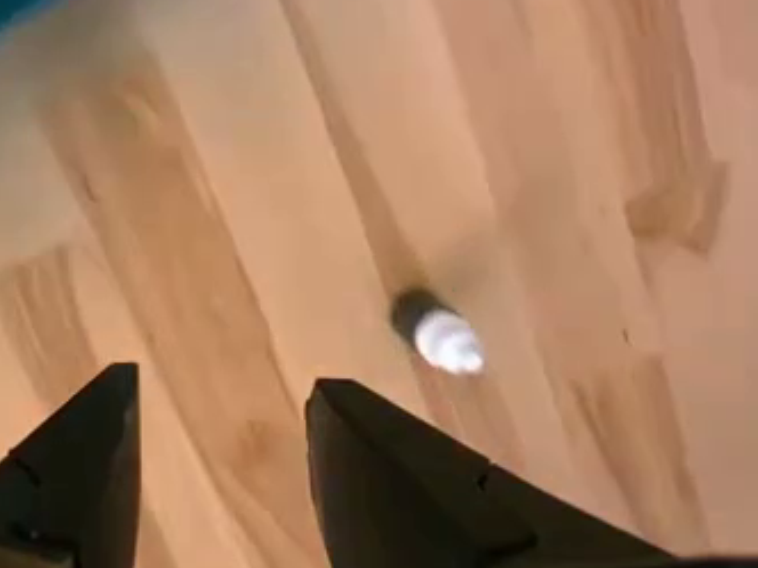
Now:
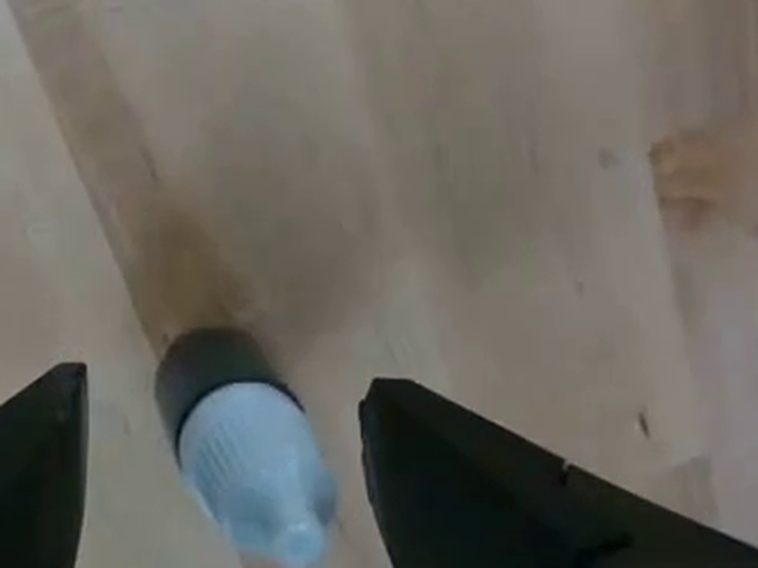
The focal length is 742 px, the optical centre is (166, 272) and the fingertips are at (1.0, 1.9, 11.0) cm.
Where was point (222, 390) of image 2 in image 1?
[430, 313]
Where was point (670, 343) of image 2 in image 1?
[638, 297]
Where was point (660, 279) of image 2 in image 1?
[633, 266]
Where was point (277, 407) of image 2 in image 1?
[452, 318]
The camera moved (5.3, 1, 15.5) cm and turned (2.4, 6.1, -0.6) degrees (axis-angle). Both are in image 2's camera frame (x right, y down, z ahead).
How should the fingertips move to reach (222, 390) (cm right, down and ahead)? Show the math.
Match in image 1: (430, 313)
Lens distortion: small
Without the rotation = (430, 313) rotated by (-2.4, -6.1, 0.6) degrees = (344, 345)
Shift in x = 344 - 222 = 122 px
Pixels from centre = 344 - 166 = 178 px
Depth = (focal length * move right - pixels from centre * move ahead) / shift = (742 * 5.3 - 178 * 15.5) / 122 = (3932.6 - 2759) / 122 = 1173.6 / 122 = 9.6 cm
Right of the camera = (x - centre x) * depth / focal length = (222 - 166) * 9.6 / 742 = 0.7 cm
Down from the camera = (y - centre y) * depth / focal length = (390 - 272) * 9.6 / 742 = 1.5 cm
Offset = (right, down, depth) - fingertips = (0.7, 1.5, 9.6) - (1.0, 1.9, 11.0) = (-0.3, -0.4, -1.4) cm
Between the fingers? yes
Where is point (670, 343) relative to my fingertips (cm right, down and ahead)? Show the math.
Match in image 1: (638, 297)
Lens distortion: small
Without the rotation = (638, 297) rotated by (-2.4, -6.1, 0.6) degrees = (534, 330)
Shift in x = 534 - 670 = -136 px
Pixels from centre = 534 - 166 = 368 px
Depth = (focal length * move right - pixels from centre * move ahead) / shift = (742 * 5.3 - 368 * 15.5) / (-136) = (3932.6 - 5704) / (-136) = -1771.4 / (-136) = 13.0 cm
Right of the camera = (x - centre x) * depth / focal length = (670 - 166) * 13.0 / 742 = 8.8 cm
Down from the camera = (y - centre y) * depth / focal length = (343 - 272) * 13.0 / 742 = 1.2 cm
Offset = (right, down, depth) - fingertips = (8.8, 1.2, 13.0) - (1.0, 1.9, 11.0) = (7.8, -0.7, 2.0) cm
Between the fingers? no
